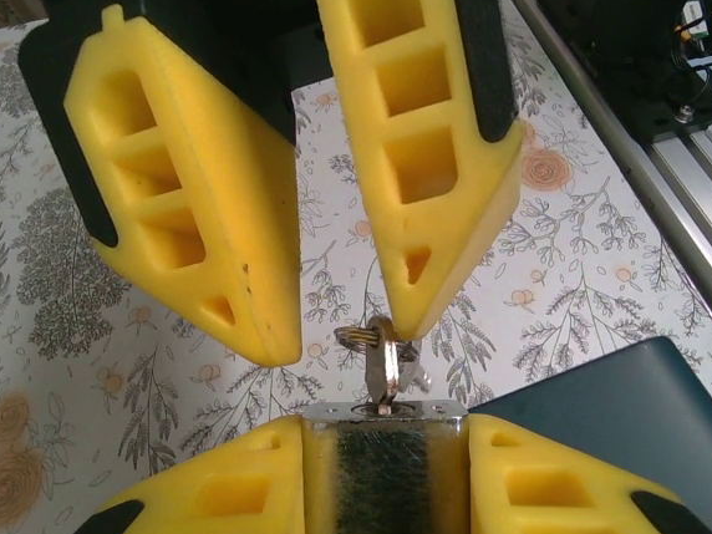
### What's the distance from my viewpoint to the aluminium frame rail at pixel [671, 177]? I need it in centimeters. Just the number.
33.4

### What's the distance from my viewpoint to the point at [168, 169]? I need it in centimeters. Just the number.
8.8

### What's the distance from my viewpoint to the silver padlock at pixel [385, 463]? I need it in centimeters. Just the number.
8.0

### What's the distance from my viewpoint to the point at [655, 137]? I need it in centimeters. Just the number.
34.5

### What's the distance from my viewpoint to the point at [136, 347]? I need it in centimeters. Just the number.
32.1

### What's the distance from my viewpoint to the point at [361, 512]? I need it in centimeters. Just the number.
8.0

